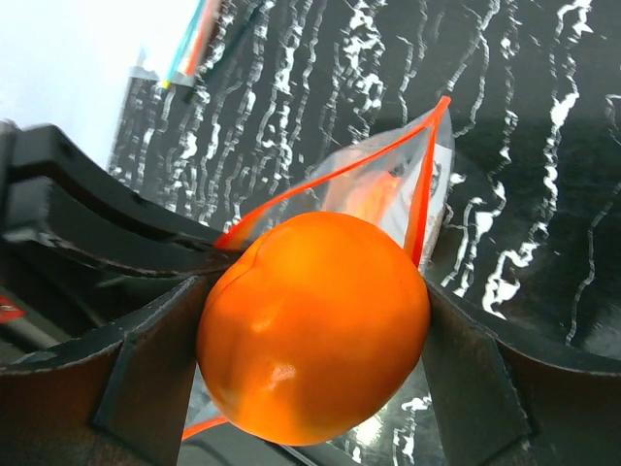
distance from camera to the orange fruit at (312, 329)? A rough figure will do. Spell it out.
Ten centimetres

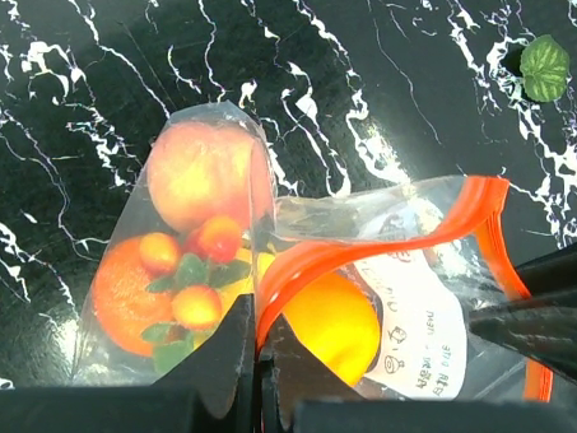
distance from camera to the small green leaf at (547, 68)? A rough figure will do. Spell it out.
Forty-three centimetres

